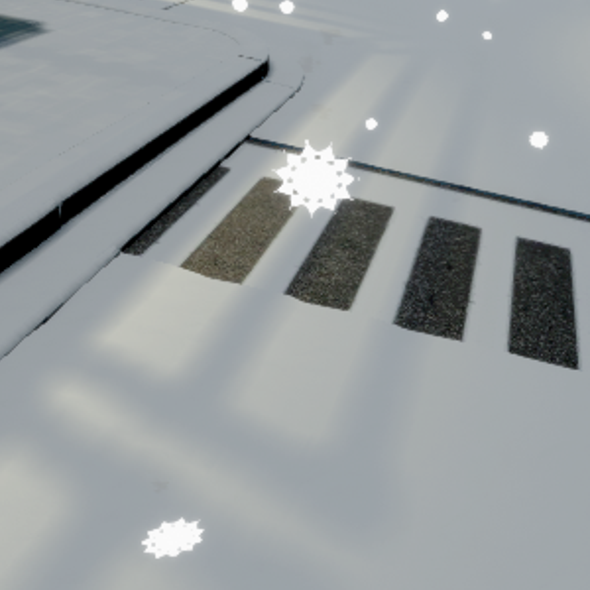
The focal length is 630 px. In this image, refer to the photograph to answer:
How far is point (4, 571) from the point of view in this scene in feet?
8.75

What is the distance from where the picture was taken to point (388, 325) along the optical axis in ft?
12.4

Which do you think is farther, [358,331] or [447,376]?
[358,331]

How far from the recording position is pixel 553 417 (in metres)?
3.28

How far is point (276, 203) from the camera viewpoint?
4.87 metres

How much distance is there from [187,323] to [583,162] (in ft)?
14.1

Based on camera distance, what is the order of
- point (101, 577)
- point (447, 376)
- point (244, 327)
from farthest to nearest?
1. point (244, 327)
2. point (447, 376)
3. point (101, 577)

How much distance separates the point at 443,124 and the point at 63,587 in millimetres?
5201

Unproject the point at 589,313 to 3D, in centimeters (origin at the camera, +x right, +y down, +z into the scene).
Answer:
(196, 12, 402)

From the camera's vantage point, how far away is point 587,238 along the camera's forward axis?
4.75 metres

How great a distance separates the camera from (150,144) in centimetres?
495

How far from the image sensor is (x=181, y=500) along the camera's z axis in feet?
9.52

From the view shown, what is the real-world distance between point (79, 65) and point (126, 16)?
1.85 m

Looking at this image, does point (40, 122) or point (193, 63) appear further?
point (193, 63)

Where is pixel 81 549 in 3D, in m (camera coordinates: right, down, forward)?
(-0.77, 0.92, 2.73)

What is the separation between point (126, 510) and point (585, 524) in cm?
194

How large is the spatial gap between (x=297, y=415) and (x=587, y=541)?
4.62 feet

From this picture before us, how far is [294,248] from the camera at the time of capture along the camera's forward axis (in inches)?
174

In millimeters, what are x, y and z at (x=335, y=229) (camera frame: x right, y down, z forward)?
(314, -506, 4635)

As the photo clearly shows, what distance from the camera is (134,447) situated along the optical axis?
3102 mm

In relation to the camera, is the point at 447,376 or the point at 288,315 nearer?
the point at 447,376

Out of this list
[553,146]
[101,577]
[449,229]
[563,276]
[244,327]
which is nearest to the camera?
[101,577]

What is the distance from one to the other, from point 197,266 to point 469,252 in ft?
6.26
